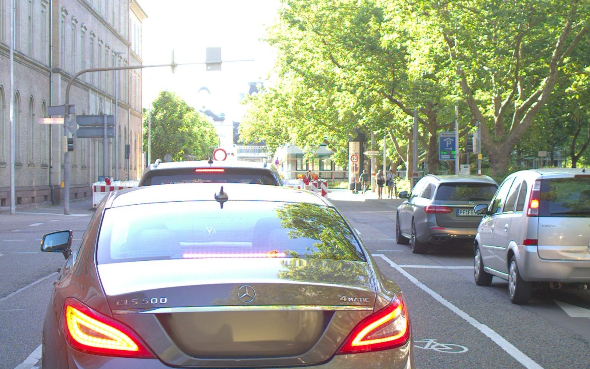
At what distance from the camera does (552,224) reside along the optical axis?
47.5 feet

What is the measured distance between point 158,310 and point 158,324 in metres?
0.06

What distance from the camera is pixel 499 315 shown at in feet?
45.6

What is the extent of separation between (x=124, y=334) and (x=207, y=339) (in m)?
0.37

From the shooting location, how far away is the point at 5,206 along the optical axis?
44.1 m

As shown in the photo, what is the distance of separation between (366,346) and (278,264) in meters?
0.63

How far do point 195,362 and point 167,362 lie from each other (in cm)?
12

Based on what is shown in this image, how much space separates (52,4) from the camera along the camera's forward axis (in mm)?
54068

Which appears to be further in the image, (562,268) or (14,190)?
(14,190)

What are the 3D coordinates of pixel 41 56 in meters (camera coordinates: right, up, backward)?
(-10.38, 5.20, -52.56)

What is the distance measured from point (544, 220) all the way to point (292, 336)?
9236 millimetres

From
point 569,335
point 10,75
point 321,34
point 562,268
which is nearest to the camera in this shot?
point 569,335

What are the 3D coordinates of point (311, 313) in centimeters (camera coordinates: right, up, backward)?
(7, -57, -575)

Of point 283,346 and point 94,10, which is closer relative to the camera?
point 283,346

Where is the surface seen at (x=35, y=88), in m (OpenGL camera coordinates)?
(-10.13, 3.72, -49.96)

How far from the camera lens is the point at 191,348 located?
5453mm

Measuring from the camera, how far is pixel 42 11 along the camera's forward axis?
172ft

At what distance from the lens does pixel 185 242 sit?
649cm

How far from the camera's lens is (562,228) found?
47.4 feet

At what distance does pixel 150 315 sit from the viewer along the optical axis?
5668mm

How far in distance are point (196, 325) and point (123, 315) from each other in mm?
332

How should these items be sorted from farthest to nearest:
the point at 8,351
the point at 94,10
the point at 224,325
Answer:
the point at 94,10
the point at 8,351
the point at 224,325

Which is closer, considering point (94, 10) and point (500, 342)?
point (500, 342)
